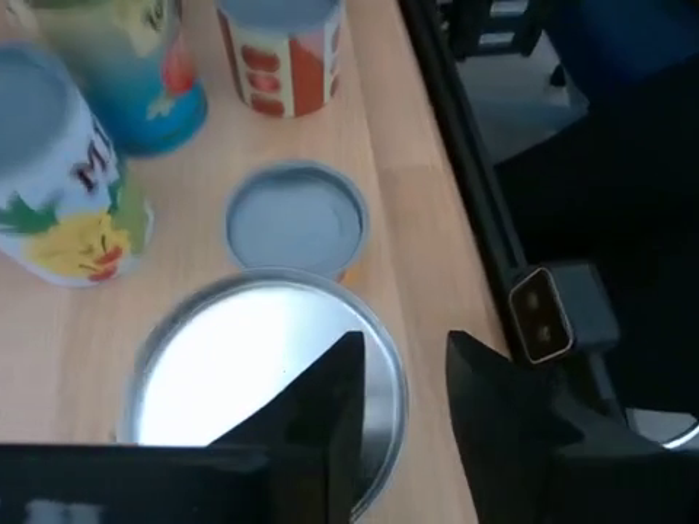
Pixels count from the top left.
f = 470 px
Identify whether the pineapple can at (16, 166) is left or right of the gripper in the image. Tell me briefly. left
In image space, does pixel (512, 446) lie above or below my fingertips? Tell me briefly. Pixel (512, 446) appears below the fingertips in the frame.
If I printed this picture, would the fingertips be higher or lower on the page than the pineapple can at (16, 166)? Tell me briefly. In the picture, the fingertips appear lower than the pineapple can at (16, 166).
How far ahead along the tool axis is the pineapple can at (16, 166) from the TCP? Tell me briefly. Around 55 mm to go.
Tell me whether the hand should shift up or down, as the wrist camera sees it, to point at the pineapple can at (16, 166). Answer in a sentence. Nudge it up.
